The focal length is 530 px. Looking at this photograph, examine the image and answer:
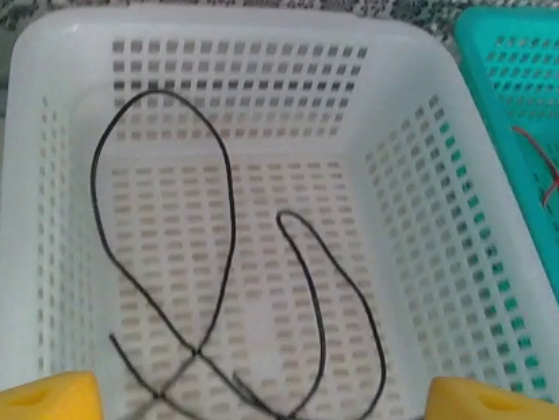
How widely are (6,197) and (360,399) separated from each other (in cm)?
23.4

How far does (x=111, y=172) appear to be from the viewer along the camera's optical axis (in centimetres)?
35.3

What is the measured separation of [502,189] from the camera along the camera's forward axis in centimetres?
30.6

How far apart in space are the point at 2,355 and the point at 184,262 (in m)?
0.148

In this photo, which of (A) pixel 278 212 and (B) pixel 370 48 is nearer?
(B) pixel 370 48

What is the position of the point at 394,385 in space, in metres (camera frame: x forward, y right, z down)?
(0.342, 0.073, 0.112)

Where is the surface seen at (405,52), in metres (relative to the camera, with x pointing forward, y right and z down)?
(0.350, 0.082, -0.103)

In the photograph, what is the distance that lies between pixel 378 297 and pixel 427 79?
0.486 feet

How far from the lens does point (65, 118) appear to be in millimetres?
301

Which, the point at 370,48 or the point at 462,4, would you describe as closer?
the point at 370,48

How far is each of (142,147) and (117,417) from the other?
0.572 ft

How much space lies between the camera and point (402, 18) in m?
0.428

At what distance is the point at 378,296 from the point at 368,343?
0.111ft

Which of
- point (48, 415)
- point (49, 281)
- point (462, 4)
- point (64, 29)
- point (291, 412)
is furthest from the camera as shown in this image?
point (462, 4)

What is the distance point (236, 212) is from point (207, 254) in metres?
0.037

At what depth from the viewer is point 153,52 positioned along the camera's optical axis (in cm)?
31.5

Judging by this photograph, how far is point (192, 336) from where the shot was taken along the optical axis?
1.062 ft

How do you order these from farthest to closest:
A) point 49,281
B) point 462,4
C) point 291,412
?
point 462,4 > point 291,412 > point 49,281

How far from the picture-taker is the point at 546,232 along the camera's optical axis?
30.1 centimetres

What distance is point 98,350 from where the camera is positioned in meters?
0.299

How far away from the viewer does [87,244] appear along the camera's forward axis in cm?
31.3

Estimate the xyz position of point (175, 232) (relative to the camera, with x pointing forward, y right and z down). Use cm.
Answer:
(35.0, -6.9, 1.5)

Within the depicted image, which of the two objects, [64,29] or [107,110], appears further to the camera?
[107,110]
